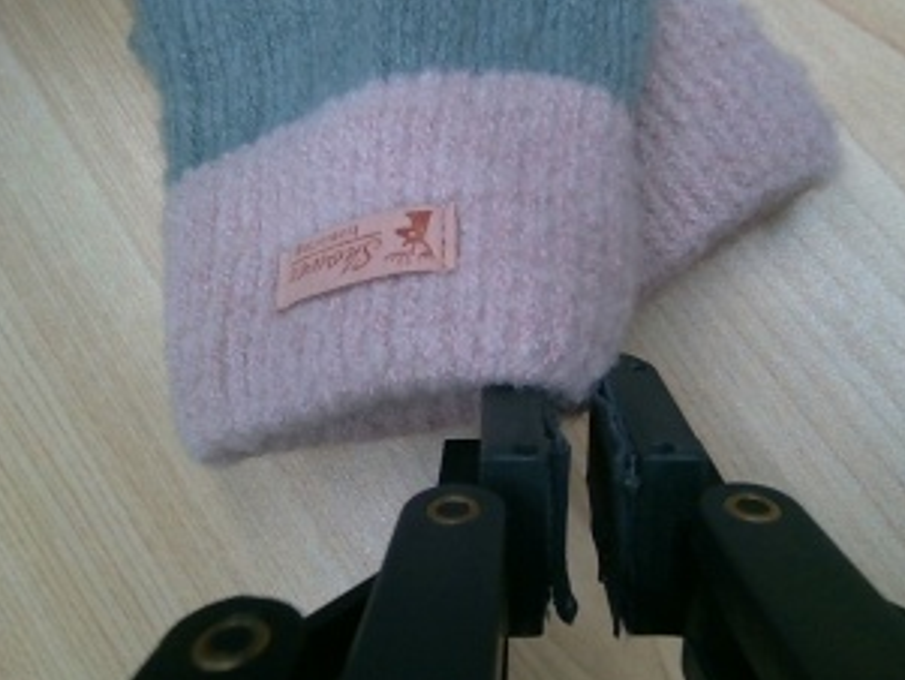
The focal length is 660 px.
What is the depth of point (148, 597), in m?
0.131
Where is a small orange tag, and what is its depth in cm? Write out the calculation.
Position in the image: (371, 260)
Endpoints: (282, 272), (455, 233)
Apparent span = √((455 − 282)² + (272 − 233)²) = 177 px
Actual span ≈ 3.0 cm
Distance from the camera = focal length × actual span / apparent span = 660 × 3.0 / 177 = 11.2 cm
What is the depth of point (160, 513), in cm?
13.3
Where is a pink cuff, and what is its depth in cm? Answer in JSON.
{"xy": [419, 284], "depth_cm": 10.3}
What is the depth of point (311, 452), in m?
0.131
